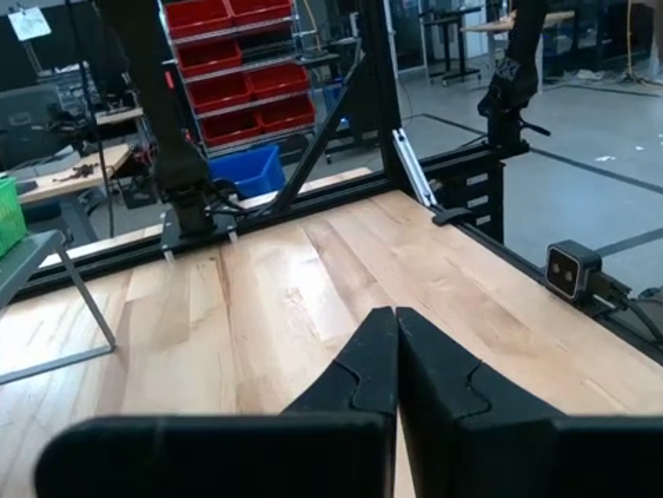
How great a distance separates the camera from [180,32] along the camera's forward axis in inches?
136.04

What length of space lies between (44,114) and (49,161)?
0.354m

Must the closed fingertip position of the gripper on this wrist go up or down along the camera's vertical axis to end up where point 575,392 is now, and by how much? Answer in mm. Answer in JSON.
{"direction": "down", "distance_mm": 93}

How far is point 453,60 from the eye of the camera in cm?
526.2

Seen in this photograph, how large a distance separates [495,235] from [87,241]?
1949 mm

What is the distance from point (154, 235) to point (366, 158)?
9.776ft

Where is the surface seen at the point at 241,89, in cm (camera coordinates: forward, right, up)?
(364.9, -72.4, 128.5)

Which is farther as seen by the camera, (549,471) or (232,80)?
(232,80)

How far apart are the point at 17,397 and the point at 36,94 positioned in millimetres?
2508

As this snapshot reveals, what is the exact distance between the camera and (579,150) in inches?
124.09

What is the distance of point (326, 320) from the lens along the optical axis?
50.3 centimetres

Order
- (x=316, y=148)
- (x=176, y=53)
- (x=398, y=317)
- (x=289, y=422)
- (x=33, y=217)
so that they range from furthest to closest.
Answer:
(x=176, y=53), (x=33, y=217), (x=316, y=148), (x=398, y=317), (x=289, y=422)

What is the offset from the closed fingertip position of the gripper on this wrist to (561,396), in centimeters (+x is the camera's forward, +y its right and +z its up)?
(23.2, 16.6, -9.6)

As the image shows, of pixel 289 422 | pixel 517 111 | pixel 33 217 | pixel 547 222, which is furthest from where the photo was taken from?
pixel 547 222

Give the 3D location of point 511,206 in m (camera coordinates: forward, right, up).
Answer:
(2.581, 1.063, 0.248)

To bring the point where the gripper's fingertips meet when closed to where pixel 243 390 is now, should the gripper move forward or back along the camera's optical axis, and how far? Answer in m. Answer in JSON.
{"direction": "forward", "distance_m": 0.321}

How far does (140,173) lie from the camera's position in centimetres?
232.4

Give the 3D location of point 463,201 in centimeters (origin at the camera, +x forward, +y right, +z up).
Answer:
(84.8, 25.4, 9.1)

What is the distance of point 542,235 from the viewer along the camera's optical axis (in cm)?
222.0

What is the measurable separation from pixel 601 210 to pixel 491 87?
187.2 centimetres

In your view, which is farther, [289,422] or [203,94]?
[203,94]

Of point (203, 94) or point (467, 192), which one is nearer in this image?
point (467, 192)

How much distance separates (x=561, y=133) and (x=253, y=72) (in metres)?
2.538

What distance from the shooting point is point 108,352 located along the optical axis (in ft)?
1.758

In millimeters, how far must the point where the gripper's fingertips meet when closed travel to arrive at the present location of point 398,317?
12

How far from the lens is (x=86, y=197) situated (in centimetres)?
237.3

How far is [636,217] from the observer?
85.55 inches
